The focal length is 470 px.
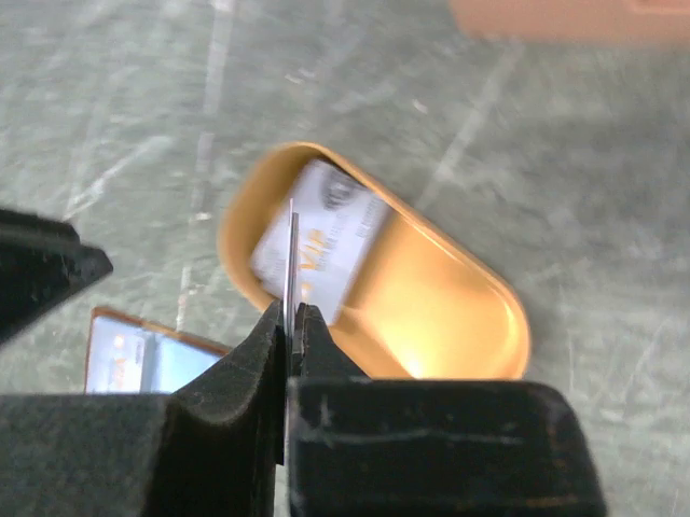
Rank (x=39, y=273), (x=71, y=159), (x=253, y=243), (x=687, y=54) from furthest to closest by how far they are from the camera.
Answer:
1. (x=71, y=159)
2. (x=253, y=243)
3. (x=687, y=54)
4. (x=39, y=273)

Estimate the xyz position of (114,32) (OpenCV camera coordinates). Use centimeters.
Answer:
(-20.3, -19.9, 39.6)

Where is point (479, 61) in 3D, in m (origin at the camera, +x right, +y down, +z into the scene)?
(0.079, -0.117, 0.281)

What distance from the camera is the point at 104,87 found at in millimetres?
401

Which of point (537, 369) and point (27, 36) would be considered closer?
point (537, 369)

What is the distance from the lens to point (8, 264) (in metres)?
0.163

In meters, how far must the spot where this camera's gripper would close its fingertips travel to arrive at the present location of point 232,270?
0.181

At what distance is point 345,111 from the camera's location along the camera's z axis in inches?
12.35

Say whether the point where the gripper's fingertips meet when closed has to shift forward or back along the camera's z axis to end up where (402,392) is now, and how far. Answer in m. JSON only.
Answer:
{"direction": "back", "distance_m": 0.114}

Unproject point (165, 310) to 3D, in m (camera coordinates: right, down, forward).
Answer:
(-0.148, 0.043, 0.375)

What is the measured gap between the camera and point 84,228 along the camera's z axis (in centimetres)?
41.2

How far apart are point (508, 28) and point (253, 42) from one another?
0.180 meters

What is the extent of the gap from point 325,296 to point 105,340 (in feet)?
0.721

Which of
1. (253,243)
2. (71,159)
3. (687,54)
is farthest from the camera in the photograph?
(71,159)

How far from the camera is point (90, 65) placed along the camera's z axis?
0.407 meters

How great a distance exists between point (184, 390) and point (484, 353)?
22.5 centimetres

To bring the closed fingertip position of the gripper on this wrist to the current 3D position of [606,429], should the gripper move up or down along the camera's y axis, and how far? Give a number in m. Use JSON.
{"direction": "down", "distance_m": 0.073}

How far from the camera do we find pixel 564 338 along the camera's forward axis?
266 millimetres

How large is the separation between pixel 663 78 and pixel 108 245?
411 mm

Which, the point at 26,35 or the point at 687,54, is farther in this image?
the point at 26,35

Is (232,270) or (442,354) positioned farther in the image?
(232,270)

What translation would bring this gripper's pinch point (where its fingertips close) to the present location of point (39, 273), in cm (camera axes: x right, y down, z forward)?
(-10.1, -1.2, 2.2)

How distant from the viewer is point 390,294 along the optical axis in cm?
29.6

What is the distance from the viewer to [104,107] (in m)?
0.401

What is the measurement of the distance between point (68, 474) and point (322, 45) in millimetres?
332

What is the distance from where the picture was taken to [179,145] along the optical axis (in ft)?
1.208

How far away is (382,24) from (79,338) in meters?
0.370
